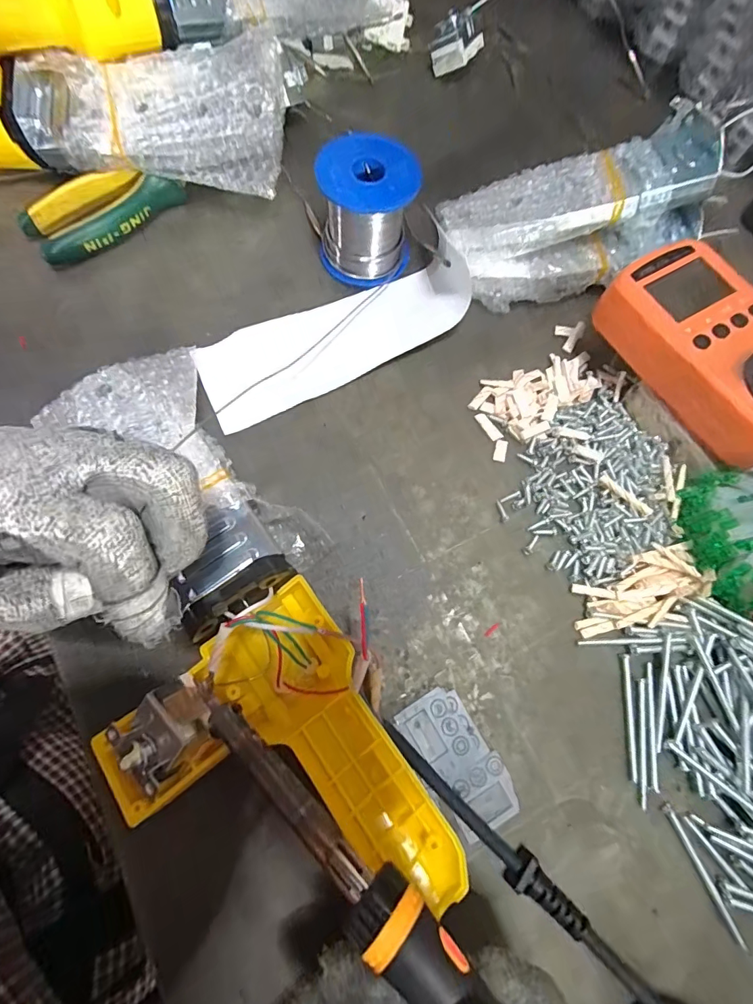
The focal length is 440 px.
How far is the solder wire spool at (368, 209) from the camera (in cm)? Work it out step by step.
Edge pixels: (368, 132), (368, 286)
True span ~ 10.1 cm
Span in the image = 286 - 132 = 154 px
Distance = focal length * true span / span in the image = 440 * 10.1 / 154 = 28.9 cm
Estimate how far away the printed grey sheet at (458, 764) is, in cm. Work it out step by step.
Edge pixels: (417, 699), (514, 816)
True span ~ 7.8 cm
Span in the image = sqrt((514 - 417)**2 + (816 - 699)**2) = 152 px
Distance = focal length * true span / span in the image = 440 * 7.8 / 152 = 22.6 cm
